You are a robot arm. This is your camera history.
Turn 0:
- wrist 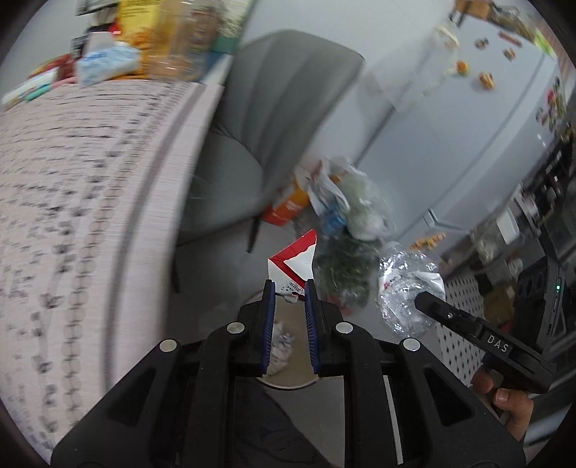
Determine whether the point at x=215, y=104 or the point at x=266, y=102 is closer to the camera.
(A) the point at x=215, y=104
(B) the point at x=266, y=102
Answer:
A
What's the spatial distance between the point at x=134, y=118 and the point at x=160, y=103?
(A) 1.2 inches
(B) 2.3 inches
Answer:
B
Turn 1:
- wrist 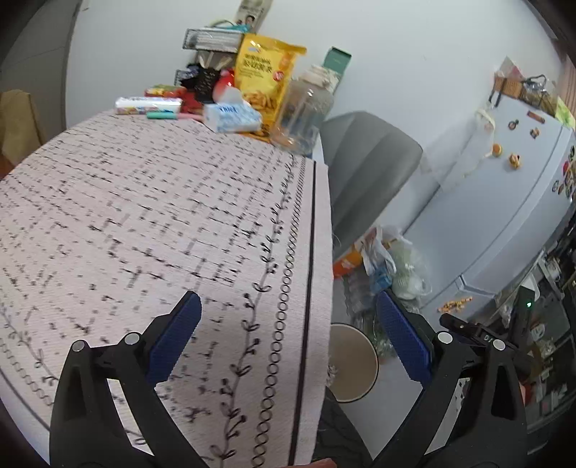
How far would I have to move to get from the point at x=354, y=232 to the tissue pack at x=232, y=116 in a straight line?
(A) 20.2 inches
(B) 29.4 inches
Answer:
A
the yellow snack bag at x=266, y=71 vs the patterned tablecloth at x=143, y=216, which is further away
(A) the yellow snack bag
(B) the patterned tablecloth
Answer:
A
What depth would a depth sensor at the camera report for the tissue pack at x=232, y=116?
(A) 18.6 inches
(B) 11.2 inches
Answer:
A
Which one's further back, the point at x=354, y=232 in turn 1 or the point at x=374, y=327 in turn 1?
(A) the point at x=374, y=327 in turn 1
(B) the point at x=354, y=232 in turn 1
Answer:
A
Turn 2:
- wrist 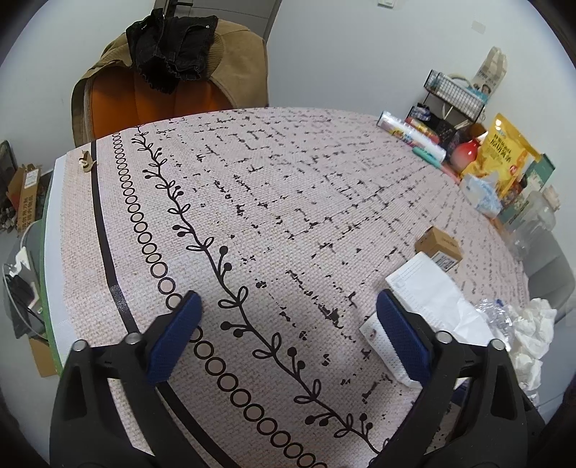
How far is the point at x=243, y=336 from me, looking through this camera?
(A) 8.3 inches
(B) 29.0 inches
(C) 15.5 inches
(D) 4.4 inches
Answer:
D
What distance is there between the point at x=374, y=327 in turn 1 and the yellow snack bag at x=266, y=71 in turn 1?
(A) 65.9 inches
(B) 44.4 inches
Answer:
B
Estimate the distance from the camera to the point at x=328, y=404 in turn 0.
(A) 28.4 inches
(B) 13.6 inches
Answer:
A
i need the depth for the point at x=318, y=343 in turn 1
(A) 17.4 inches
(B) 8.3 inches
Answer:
B
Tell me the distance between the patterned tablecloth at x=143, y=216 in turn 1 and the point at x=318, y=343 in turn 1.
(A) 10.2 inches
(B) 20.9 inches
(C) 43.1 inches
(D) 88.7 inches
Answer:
A
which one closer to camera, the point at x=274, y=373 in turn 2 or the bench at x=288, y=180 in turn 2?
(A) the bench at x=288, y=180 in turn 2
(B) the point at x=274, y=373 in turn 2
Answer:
B
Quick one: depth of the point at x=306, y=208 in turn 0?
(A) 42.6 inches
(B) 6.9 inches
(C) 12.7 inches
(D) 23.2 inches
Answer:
A
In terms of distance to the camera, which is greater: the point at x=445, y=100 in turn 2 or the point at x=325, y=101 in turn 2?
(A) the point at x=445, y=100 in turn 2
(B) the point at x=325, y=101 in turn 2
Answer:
B
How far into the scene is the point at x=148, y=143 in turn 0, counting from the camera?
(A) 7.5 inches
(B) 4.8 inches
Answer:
A
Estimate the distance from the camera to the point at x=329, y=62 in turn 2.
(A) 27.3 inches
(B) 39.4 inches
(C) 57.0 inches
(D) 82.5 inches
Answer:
B
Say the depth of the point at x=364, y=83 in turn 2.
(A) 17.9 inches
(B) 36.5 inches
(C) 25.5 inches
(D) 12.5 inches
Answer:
B
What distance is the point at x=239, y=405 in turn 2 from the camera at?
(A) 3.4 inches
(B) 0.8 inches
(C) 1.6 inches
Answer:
A
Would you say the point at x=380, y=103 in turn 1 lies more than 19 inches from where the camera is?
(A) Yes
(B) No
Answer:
A
